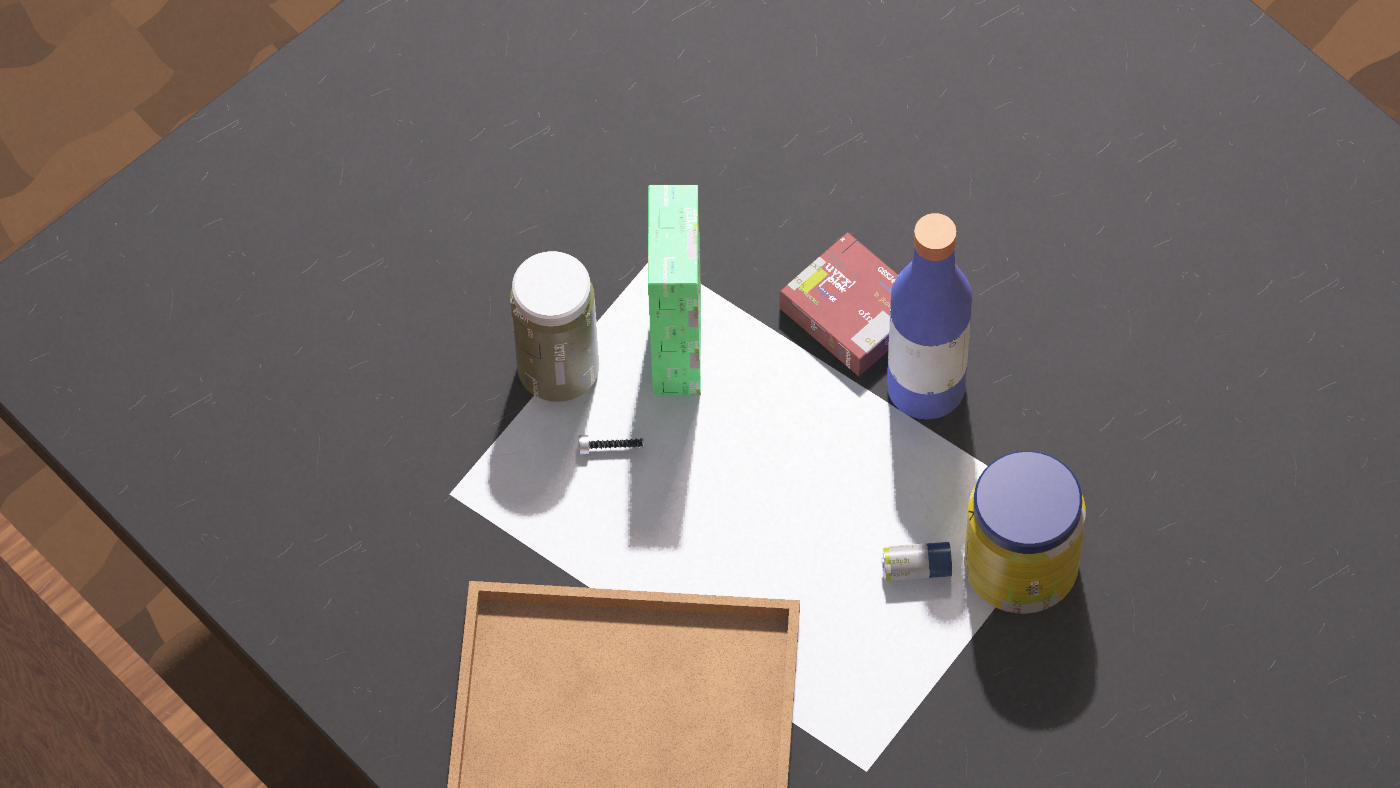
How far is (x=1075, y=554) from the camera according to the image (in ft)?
11.016

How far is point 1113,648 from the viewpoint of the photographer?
11.126 feet

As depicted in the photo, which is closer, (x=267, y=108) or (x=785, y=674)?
(x=785, y=674)

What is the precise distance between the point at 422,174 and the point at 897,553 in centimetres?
50.6

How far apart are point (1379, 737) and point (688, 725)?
507 mm

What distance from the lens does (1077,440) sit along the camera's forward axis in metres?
3.475

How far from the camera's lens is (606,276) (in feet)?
11.647

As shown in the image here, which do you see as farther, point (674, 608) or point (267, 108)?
point (267, 108)

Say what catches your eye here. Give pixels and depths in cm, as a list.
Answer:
- box (844, 303): 350.3 cm
- battery (917, 561): 340.0 cm

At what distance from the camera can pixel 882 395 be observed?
11.470 ft

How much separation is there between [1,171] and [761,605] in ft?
4.037

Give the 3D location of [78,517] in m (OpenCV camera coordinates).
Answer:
(-0.564, 0.112, 4.152)

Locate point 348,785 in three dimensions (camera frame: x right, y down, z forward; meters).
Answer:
(-0.309, 0.344, 4.021)

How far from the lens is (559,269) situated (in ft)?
11.158

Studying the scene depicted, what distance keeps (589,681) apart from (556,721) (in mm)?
40

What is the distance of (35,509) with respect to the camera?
415.7 cm

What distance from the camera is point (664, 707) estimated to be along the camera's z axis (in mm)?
3370
